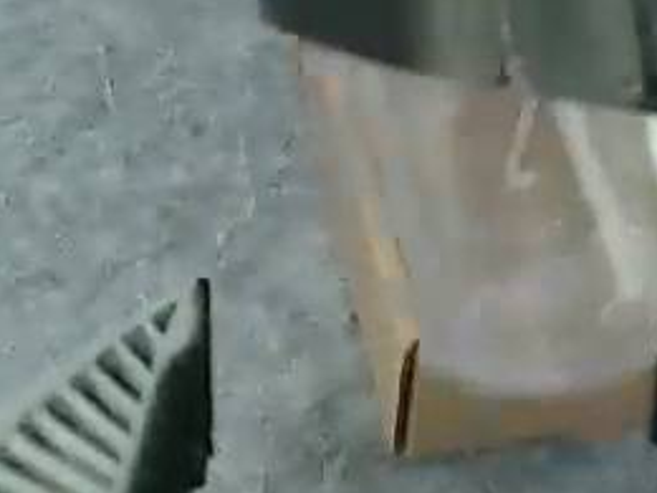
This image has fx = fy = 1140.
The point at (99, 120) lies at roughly 0.313 m from the camera.
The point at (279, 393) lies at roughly 0.264 m from the camera.
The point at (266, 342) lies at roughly 0.272 m from the camera.
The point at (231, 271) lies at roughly 0.283 m from the camera.
